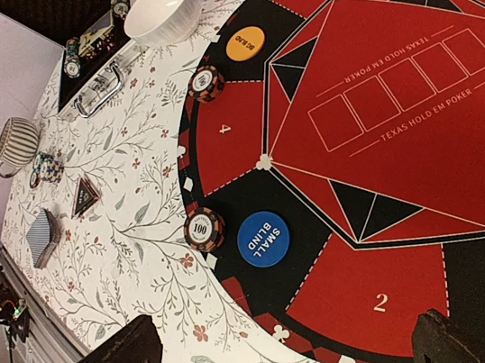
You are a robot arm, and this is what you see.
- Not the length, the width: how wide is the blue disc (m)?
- 0.048 metres
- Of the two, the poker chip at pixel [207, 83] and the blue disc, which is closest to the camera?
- The blue disc
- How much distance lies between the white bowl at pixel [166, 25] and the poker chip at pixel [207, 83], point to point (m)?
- 0.097 metres
